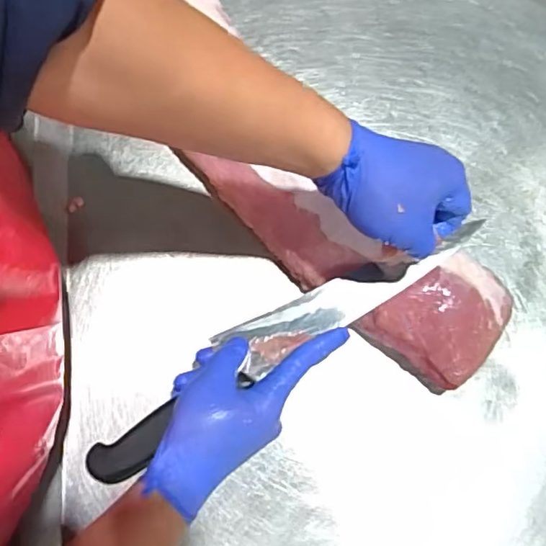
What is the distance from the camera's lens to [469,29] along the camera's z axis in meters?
0.578

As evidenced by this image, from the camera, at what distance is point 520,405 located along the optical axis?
0.481 meters

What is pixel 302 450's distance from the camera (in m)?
0.474

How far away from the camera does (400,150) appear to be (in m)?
0.377

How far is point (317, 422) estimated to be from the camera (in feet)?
1.575

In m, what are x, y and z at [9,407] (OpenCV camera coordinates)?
(-0.158, 0.081, 0.336)

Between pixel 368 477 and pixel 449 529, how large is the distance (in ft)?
0.241

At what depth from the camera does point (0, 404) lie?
32.6cm

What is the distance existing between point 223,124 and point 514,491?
373 millimetres

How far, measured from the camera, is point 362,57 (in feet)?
1.887

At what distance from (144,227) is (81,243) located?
5.9 centimetres

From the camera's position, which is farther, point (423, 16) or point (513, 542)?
point (423, 16)

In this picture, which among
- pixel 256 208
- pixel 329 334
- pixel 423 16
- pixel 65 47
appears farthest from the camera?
pixel 423 16

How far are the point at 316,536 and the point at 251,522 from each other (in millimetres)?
54

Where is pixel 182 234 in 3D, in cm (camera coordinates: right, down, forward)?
(-8.5, -3.6, 52.5)

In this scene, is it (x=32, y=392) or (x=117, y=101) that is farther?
(x=32, y=392)

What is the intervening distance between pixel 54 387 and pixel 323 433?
220mm

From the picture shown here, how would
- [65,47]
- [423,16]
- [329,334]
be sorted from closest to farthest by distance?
[65,47], [329,334], [423,16]

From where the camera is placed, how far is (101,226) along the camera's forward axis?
521mm

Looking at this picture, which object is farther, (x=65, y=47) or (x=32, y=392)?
(x=32, y=392)

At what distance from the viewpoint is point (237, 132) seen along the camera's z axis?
32.8cm

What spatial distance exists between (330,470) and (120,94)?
13.29 inches

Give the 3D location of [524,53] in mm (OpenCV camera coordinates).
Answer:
(256, -223, 570)
